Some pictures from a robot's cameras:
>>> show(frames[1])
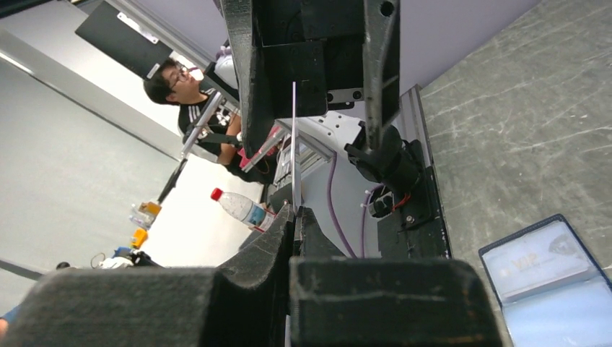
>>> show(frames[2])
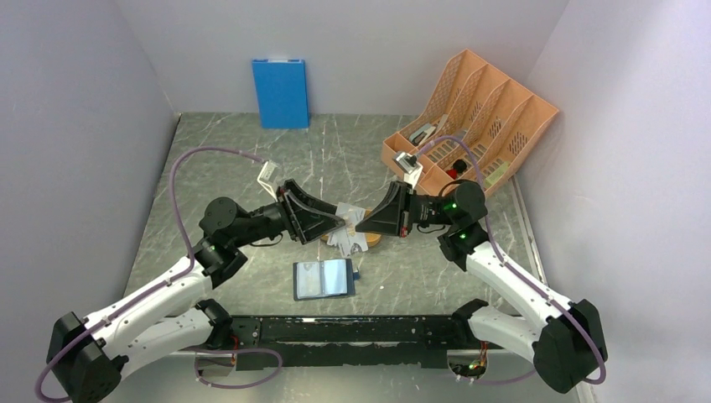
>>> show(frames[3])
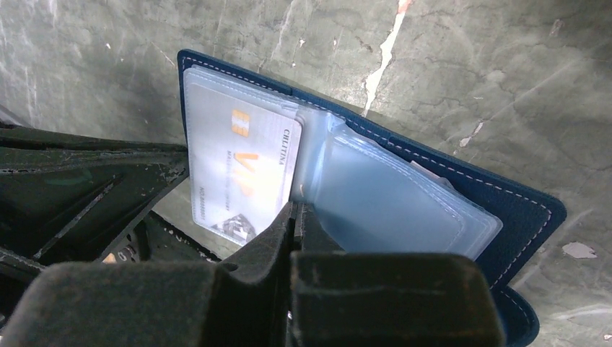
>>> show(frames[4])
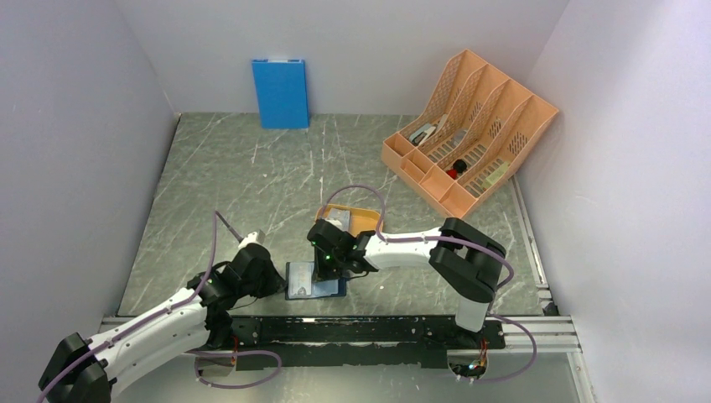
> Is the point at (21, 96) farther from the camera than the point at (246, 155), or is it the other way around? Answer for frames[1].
point at (21, 96)
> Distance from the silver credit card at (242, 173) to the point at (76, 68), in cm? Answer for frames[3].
14.3
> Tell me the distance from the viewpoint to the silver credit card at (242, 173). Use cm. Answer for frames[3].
15.1
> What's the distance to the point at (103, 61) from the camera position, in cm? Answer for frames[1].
279.7
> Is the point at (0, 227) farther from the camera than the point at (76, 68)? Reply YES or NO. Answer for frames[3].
NO.
